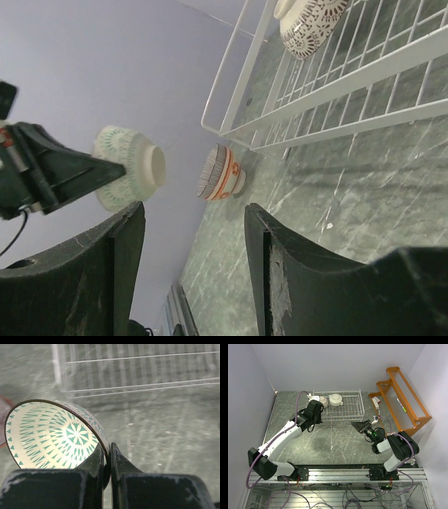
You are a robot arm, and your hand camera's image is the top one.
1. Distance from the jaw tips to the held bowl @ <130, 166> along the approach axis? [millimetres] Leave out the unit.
144
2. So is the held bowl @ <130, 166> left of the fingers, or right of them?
left
